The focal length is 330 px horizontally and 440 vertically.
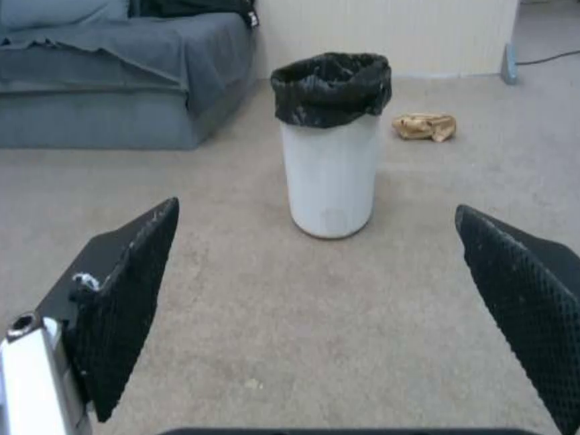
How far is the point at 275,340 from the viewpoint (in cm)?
53.1

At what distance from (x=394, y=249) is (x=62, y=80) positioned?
1.137m

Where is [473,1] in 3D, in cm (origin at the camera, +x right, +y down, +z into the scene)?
(80.0, -71.1, 145.7)

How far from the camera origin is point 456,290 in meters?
0.589

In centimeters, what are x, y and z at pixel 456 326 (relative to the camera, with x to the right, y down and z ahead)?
(26.7, 13.0, 53.3)

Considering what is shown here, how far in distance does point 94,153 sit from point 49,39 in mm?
302

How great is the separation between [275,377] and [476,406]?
270 mm

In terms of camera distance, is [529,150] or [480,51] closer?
[529,150]

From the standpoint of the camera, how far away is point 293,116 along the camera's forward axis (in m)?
0.612

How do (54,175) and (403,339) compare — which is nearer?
(403,339)

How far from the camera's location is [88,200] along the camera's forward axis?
90.7cm

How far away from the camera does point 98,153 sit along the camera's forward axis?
1.163 meters

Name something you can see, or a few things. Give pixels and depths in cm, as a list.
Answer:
- bin (331, 171): 64.5 cm

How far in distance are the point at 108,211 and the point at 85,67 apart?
1.460 feet

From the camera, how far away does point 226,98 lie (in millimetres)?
1331

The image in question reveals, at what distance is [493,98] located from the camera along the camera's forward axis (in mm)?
1324

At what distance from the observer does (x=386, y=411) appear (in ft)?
1.440
